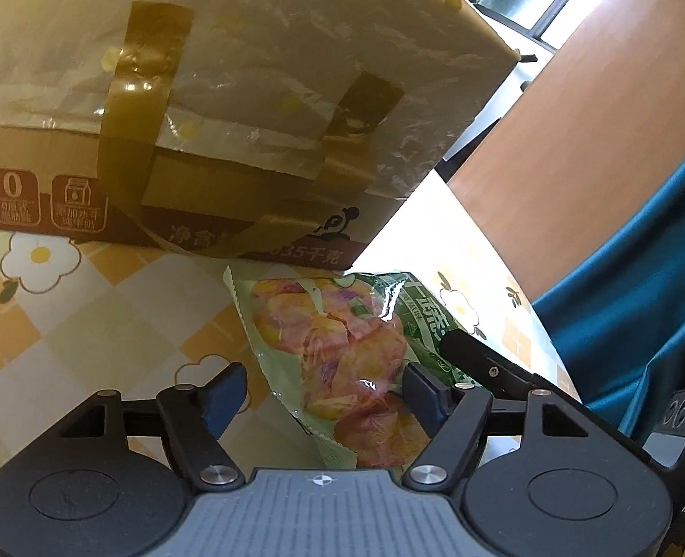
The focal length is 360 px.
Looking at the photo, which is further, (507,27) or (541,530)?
(507,27)

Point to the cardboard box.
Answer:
[216,122]

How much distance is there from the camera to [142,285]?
149 mm

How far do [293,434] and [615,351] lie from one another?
46.6cm

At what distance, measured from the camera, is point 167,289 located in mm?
156

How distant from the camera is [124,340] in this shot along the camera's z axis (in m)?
0.13

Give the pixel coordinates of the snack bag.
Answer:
(344, 359)

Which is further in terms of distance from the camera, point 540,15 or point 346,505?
point 540,15

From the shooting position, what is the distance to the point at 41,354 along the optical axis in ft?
0.32

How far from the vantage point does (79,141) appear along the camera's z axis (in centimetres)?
10.2

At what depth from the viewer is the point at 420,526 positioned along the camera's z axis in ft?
0.14

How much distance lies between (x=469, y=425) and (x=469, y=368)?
9.6 centimetres

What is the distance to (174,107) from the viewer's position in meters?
0.11

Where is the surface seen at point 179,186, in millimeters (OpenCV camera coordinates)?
(-69, -40, 138)

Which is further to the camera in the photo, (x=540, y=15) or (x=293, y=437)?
(x=540, y=15)

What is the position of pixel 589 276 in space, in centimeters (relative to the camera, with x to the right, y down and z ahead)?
(35.5, -0.4, 42.0)

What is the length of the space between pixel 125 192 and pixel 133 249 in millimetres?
37

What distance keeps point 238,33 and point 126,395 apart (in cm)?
14.0

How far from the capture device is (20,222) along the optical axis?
113 millimetres
